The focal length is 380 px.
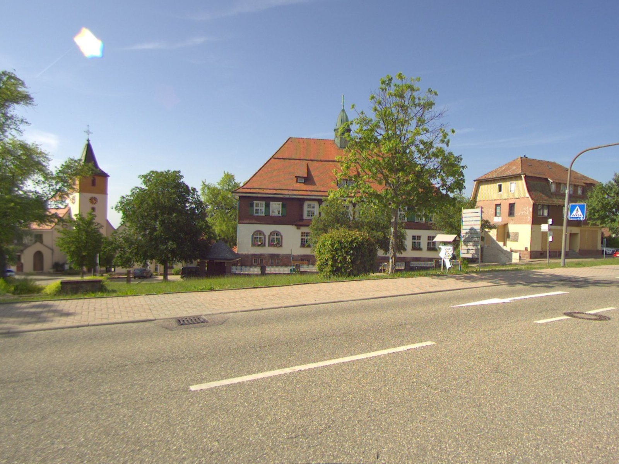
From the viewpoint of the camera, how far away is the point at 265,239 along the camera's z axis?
48.6 metres

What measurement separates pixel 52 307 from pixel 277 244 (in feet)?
136

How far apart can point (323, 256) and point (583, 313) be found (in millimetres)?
9960

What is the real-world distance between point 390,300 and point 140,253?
3407 centimetres

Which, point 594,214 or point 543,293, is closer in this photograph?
point 543,293

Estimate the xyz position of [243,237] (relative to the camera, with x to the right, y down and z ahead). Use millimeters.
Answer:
(-8265, 709, 48465)

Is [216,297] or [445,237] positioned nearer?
[216,297]

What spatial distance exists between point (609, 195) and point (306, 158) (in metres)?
35.2

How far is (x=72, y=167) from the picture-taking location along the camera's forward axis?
3206cm

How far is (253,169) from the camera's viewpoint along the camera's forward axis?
50.3m

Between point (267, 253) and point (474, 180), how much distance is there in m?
33.6

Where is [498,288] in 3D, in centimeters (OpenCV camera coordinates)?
(544, 156, 1070)

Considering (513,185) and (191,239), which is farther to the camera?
(513,185)

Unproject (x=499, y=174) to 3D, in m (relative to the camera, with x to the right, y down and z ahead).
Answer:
(26.85, -7.78, 52.38)

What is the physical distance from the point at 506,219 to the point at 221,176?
46.6m

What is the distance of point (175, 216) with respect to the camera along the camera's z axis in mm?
37173

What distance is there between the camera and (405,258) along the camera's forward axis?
4226 cm

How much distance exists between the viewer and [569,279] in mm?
13248

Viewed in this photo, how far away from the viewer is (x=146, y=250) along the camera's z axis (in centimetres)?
3733

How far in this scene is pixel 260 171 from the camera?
50.4 meters

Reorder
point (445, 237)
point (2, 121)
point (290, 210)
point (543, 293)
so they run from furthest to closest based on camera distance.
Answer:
1. point (290, 210)
2. point (2, 121)
3. point (445, 237)
4. point (543, 293)

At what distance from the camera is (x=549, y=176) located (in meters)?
49.9

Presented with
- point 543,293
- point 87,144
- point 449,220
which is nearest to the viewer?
point 543,293
